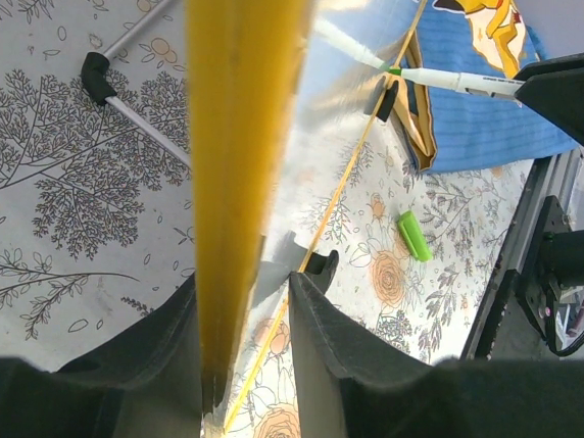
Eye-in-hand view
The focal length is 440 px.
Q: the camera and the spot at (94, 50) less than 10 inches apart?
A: Yes.
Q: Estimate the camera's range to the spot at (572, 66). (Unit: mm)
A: 224 millimetres.
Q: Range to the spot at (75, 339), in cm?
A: 17.7 centimetres.
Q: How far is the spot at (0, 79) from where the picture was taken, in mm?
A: 177 millimetres.
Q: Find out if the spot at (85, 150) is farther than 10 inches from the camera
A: No.
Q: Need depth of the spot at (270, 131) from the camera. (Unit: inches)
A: 2.5 inches.
